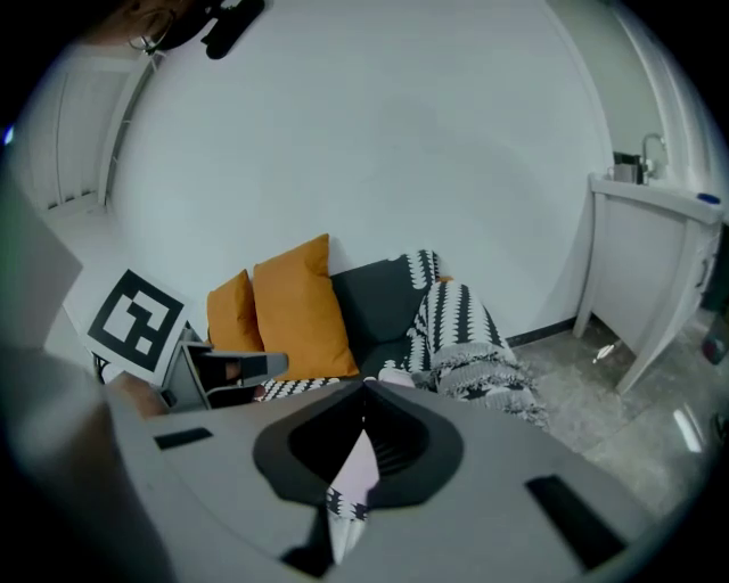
Give the 3D distance separating pixel <489, 229> and pixel <507, 246>. Measure in cm. A rough figure will do.
=> They're about 10 cm apart.
Is pixel <210, 244> in front of pixel <489, 229>, as seen from the camera?
=> No.
Is the distance from the camera to pixel <507, 246> smaller than the distance from the camera to pixel <244, 329>?
=> Yes.
